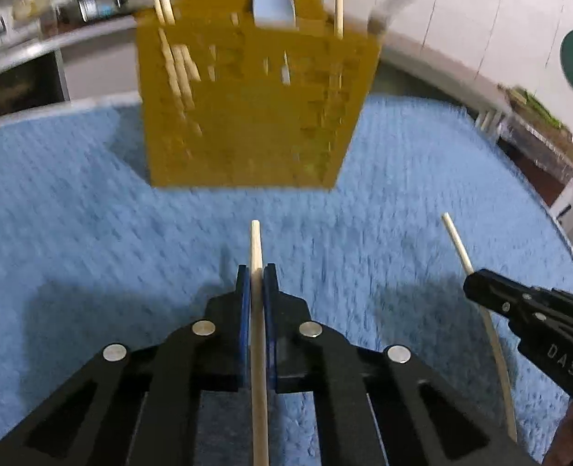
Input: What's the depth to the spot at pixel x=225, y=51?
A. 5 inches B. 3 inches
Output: A
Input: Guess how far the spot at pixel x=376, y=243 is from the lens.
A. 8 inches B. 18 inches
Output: A
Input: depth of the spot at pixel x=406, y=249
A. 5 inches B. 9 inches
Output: B
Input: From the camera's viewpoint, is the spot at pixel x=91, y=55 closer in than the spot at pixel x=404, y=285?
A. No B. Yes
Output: A
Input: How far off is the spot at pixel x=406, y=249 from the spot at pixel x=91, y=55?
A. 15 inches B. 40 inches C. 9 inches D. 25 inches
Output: B
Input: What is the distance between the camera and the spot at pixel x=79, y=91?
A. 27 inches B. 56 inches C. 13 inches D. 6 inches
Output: A
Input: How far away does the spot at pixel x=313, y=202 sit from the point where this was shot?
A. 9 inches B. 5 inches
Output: A
